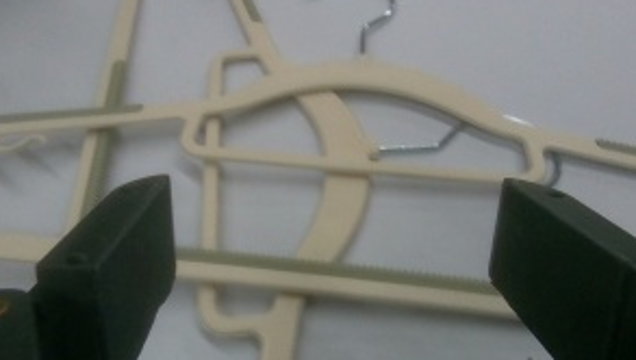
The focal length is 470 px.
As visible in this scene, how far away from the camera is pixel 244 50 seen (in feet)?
0.827

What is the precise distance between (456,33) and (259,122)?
12.1 cm

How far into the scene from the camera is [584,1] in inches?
10.67

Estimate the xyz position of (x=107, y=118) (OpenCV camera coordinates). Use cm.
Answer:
(-9.9, -2.9, 21.6)

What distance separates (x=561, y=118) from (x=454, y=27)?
78mm

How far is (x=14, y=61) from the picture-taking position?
255 mm

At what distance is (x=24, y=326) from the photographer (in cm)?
5.9

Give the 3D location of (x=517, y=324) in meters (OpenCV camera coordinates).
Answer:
(0.068, 0.049, 0.166)

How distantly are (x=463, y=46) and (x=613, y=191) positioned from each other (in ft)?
0.338

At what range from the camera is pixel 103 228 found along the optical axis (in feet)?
0.245

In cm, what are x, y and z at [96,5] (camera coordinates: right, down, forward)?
(-13.9, -11.0, 28.5)

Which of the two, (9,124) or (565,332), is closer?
(565,332)

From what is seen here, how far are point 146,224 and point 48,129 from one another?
163 millimetres

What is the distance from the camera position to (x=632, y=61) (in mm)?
240

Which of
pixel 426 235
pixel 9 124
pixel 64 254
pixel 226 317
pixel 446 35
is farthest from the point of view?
pixel 446 35

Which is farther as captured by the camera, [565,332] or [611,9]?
[611,9]

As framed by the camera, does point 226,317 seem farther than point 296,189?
No

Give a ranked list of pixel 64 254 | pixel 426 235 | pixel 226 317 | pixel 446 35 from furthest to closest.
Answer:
1. pixel 446 35
2. pixel 426 235
3. pixel 226 317
4. pixel 64 254

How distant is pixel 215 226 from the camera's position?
0.616 ft

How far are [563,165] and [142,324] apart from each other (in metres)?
0.184

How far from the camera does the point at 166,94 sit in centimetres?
23.7

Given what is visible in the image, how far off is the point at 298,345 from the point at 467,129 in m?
0.123

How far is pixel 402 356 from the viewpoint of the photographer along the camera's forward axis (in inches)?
6.30
